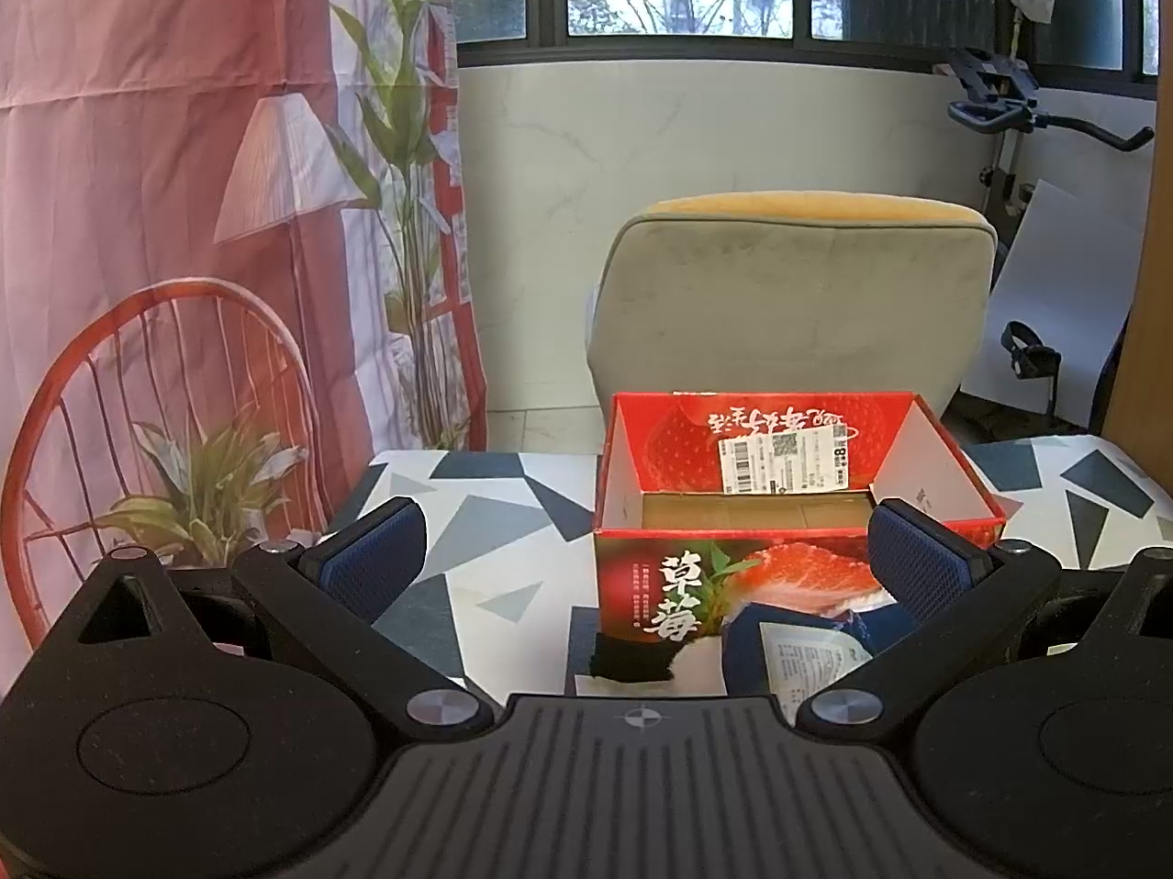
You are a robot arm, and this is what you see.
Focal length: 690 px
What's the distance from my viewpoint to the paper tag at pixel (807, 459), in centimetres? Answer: About 67.7 cm
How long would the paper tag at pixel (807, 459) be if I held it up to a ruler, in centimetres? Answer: About 13.1 cm
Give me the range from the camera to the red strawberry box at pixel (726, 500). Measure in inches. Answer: About 27.0 in
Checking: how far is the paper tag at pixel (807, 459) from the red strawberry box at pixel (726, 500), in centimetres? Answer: About 9.2 cm
